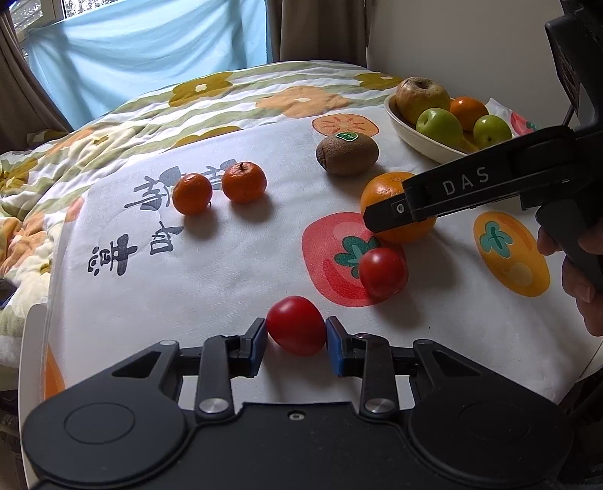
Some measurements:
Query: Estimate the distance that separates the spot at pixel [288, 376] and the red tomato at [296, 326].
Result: Approximately 3.7 centimetres
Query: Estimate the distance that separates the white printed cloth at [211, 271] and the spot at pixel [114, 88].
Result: Approximately 154.9 centimetres
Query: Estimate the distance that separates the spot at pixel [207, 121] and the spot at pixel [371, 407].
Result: Approximately 86.7 centimetres
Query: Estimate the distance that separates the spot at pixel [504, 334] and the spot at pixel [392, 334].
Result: Approximately 8.9 centimetres
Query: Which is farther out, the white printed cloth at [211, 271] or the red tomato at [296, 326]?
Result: The white printed cloth
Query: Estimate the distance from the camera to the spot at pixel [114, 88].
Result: Approximately 104.6 centimetres
